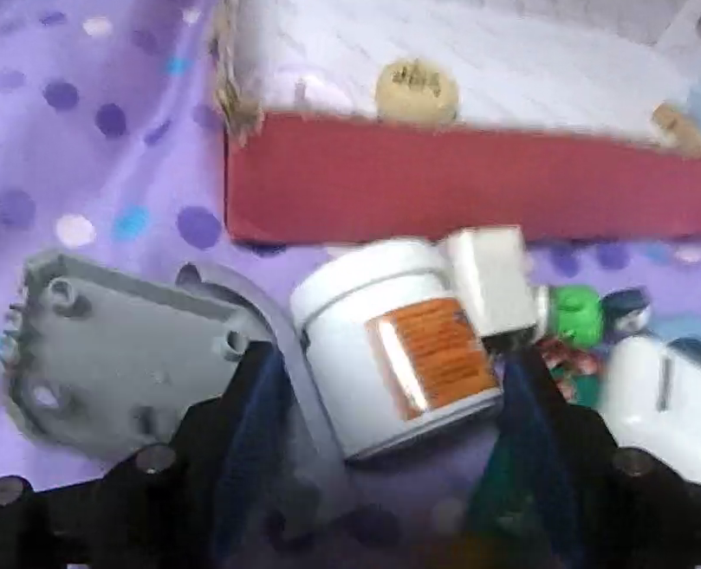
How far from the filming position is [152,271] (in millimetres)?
137

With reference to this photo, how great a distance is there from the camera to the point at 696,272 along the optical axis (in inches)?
6.94

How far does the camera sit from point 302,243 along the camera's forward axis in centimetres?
14.5

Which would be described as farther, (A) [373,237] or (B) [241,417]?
(A) [373,237]

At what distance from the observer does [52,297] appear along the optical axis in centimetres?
10.4

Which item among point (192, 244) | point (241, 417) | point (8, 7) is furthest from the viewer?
point (8, 7)

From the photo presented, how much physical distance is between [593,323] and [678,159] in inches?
2.25

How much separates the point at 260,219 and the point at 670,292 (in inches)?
5.80

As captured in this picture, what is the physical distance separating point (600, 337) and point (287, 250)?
9.6 centimetres

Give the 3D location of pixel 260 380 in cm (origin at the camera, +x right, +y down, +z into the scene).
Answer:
(-1.7, 1.9, 10.0)

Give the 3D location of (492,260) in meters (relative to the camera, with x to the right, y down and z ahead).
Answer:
(0.038, -0.006, 0.140)

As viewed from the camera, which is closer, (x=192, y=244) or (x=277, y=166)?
(x=277, y=166)

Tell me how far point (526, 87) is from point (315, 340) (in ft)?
0.562

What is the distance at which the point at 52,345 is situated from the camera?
10.5 centimetres

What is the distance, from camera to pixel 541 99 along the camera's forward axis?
0.719 ft

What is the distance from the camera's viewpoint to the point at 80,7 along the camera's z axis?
0.178m

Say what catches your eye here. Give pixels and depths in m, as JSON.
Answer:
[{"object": "white jar", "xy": [403, 350], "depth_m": 0.107}]

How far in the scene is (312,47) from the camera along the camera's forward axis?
0.207m
